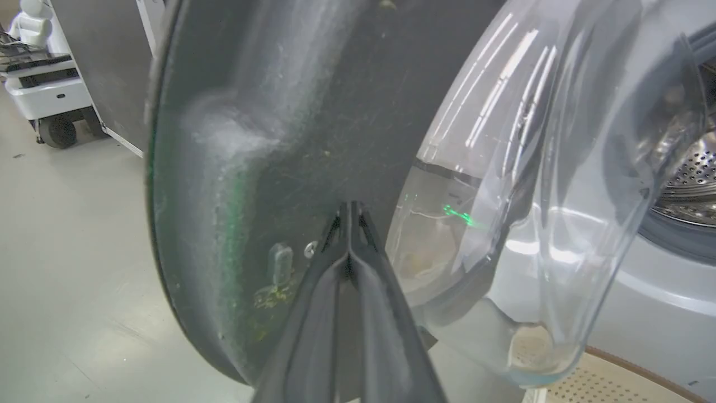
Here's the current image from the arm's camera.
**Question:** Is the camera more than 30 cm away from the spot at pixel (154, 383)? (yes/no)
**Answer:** yes

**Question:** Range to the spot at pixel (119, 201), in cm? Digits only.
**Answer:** 99.3

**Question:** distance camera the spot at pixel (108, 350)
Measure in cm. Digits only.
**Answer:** 58.1

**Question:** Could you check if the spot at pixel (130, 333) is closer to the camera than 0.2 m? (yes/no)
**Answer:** no

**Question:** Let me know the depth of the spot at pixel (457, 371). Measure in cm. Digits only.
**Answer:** 53.4

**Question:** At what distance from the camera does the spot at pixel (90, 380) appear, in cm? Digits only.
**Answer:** 52.9

